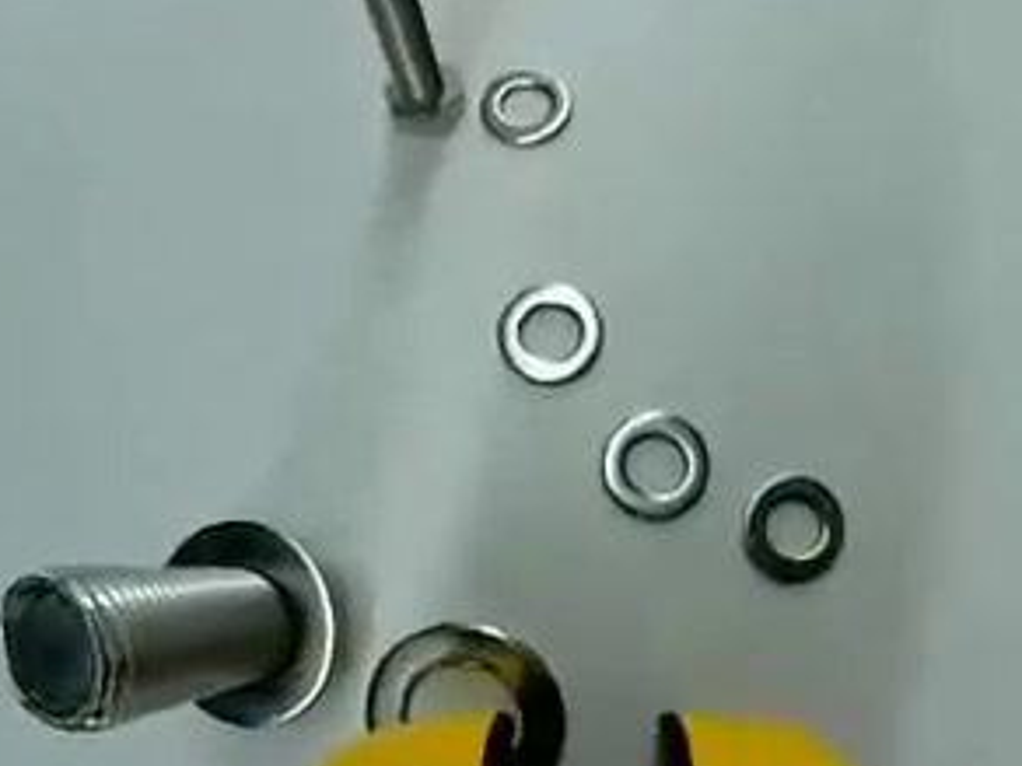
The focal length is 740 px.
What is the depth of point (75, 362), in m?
0.139
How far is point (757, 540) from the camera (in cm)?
13.0
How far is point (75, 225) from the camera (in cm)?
14.7
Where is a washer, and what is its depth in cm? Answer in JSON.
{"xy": [652, 505], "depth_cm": 13.2}
